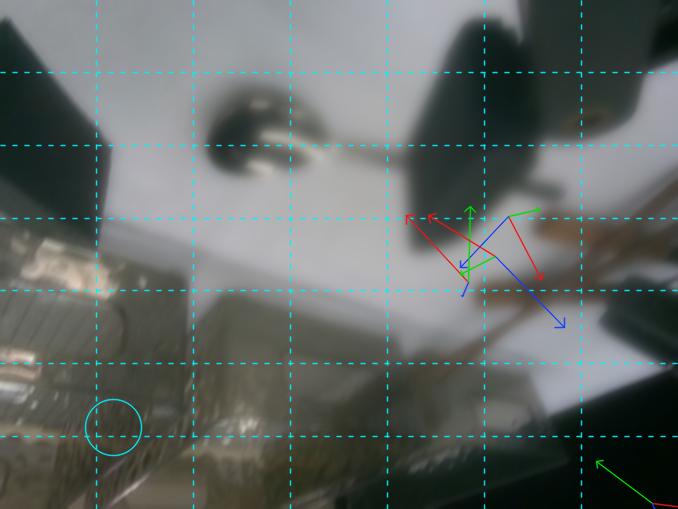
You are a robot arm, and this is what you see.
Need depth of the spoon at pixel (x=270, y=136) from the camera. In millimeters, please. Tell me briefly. 175 mm.
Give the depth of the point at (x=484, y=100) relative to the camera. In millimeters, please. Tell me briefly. Approximately 66 mm.
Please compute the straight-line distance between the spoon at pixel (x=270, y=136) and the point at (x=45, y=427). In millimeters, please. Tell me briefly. Estimated: 363 mm.
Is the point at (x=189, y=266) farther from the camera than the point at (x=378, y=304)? Nope
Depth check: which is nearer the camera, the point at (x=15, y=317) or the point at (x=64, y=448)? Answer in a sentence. The point at (x=15, y=317) is nearer.
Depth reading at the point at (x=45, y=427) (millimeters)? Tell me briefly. Depth: 377 mm.
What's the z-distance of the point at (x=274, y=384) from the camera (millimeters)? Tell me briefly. About 251 mm from the camera.
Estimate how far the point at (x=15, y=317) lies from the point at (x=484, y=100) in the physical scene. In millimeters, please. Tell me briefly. Estimated: 215 mm.
